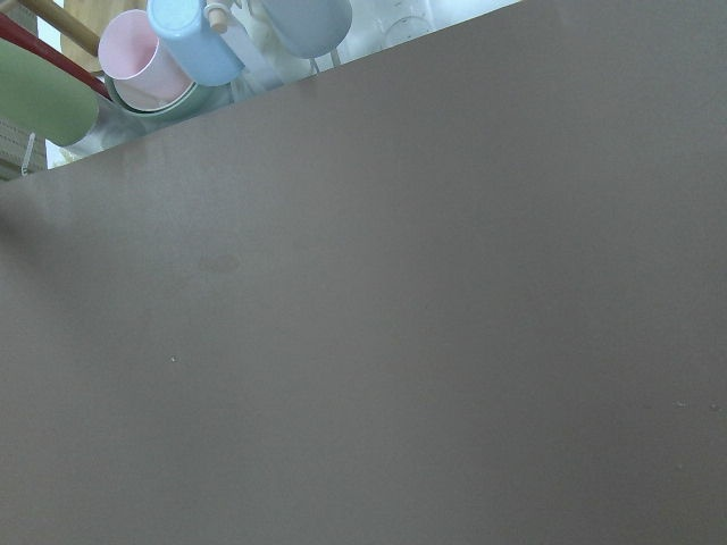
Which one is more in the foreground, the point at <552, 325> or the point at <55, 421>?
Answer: point at <552, 325>
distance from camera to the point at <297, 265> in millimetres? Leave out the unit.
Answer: 443
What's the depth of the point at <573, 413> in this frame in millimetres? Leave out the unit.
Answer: 371
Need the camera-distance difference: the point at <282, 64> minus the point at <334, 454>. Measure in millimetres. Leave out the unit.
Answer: 151
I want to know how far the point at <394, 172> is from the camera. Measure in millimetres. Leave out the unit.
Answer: 433
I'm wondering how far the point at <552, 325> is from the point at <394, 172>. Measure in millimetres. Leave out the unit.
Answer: 172
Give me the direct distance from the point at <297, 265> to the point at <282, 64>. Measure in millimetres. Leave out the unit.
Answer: 248
